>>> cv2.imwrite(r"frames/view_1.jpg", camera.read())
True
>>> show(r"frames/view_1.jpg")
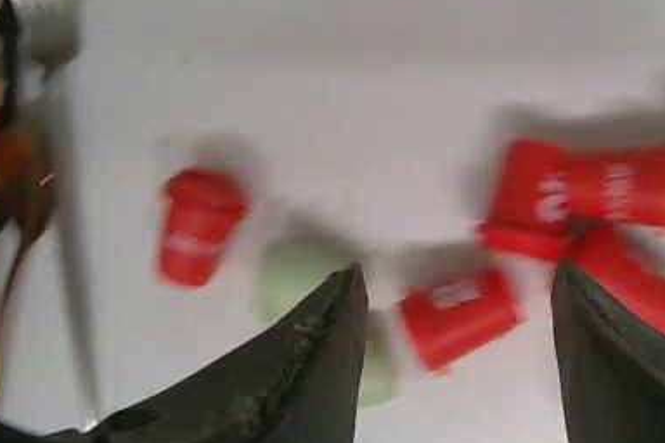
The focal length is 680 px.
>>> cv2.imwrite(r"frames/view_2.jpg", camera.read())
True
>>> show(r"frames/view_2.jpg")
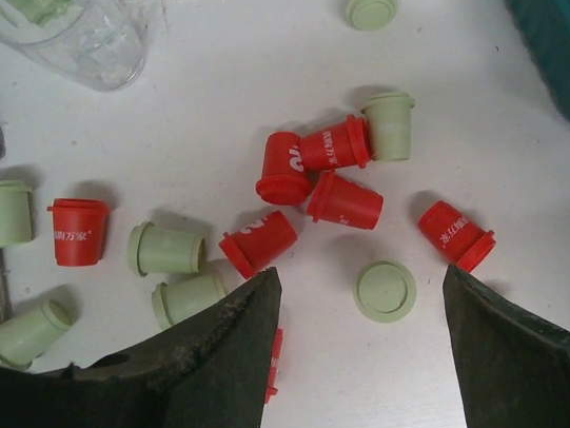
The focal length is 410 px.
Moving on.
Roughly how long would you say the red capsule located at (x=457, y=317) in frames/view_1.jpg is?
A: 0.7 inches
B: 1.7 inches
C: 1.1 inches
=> B
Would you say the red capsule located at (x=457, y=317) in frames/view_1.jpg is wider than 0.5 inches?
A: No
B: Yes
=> B
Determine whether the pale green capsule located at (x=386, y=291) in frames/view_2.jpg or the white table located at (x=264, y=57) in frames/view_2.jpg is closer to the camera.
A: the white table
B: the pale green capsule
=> B
